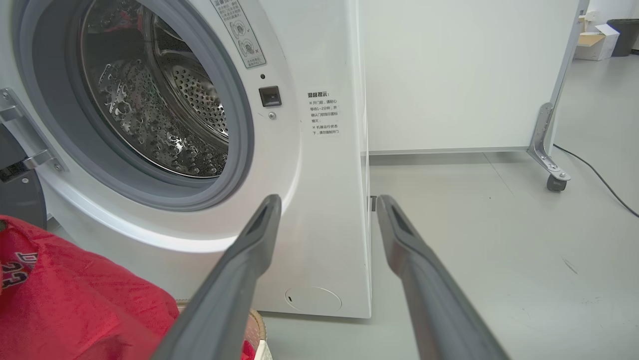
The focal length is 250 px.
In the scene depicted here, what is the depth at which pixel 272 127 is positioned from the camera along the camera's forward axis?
0.269 metres

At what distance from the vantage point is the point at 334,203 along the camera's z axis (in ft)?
0.966

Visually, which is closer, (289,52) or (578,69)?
(289,52)

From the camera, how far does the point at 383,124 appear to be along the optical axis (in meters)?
0.823

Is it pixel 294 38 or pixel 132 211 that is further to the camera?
pixel 132 211

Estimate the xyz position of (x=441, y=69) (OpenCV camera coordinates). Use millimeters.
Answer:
(349, -313, 692)

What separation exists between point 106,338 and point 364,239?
10.88 inches

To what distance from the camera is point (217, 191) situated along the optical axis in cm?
32.9

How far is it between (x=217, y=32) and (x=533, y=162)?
1021mm

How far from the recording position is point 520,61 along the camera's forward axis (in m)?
0.643

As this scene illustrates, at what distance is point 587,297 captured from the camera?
1.425ft

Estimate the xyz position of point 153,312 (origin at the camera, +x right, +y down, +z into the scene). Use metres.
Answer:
(-0.169, 0.136, 0.243)

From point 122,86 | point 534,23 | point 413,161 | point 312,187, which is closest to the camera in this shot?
point 312,187

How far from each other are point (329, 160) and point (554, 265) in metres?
0.582

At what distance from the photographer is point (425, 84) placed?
726 millimetres

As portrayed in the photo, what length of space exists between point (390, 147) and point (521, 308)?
568 millimetres

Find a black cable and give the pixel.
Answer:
(598, 175)

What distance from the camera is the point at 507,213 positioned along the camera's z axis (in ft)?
2.102

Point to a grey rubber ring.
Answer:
(234, 165)
